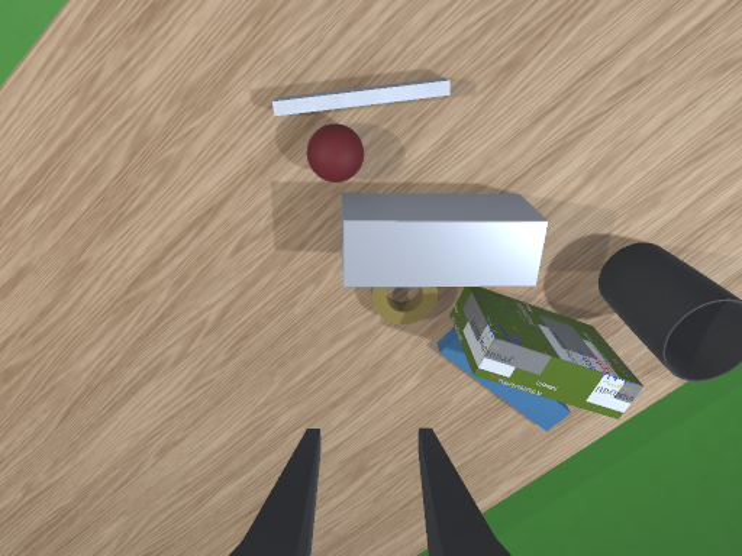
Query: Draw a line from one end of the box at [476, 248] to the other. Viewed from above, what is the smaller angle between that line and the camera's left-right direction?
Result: 2°.
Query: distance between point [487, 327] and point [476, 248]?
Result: 6.5 cm.
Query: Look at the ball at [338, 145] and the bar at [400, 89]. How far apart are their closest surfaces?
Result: 1.0 cm.
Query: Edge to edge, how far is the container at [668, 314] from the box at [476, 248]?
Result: 8.7 cm.
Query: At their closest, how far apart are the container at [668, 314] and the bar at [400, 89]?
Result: 21.2 cm.
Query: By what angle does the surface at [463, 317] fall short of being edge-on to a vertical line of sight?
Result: 0°.
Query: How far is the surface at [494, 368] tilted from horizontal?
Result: 0°.
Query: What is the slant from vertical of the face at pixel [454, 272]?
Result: 90°.
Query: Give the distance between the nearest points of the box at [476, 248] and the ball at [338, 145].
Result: 1.6 cm.
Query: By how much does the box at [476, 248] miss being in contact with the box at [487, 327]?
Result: 2.9 cm.
